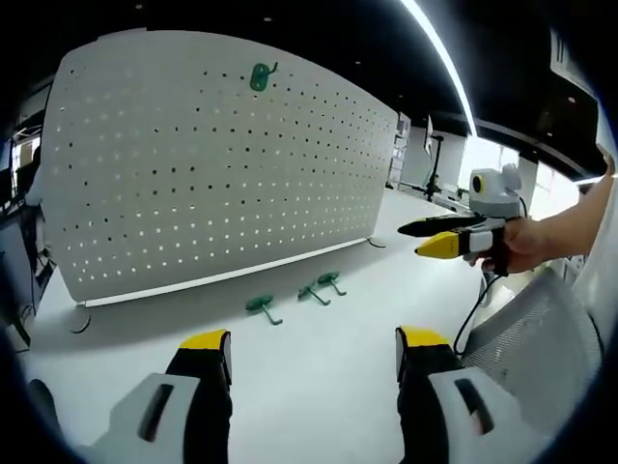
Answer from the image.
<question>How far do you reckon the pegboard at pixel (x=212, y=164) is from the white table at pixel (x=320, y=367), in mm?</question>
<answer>284 mm</answer>
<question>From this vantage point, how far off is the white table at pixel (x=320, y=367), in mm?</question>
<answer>198 mm</answer>
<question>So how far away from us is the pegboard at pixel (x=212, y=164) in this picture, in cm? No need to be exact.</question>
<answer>24 cm</answer>
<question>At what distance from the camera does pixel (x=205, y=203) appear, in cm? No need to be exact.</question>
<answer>25 cm</answer>
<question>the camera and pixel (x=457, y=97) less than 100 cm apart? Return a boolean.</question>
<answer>false</answer>
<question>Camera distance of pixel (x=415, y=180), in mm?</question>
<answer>4518 mm</answer>
